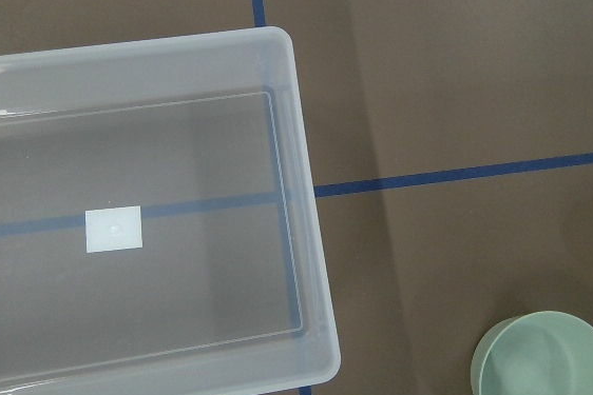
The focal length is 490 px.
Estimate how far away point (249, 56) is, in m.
0.373
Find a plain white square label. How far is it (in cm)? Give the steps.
Pixel: (114, 229)
Opposite edges: (86, 231), (141, 226)
Size in the image = sqrt((141 - 86)^2 + (231 - 226)^2) = 55 px
Actual size ≈ 4.5 cm
Distance = focal length * actual size / size in the image = 490 * 4.5 / 55 = 40.1 cm
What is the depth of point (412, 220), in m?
0.437
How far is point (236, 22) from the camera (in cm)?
45.1
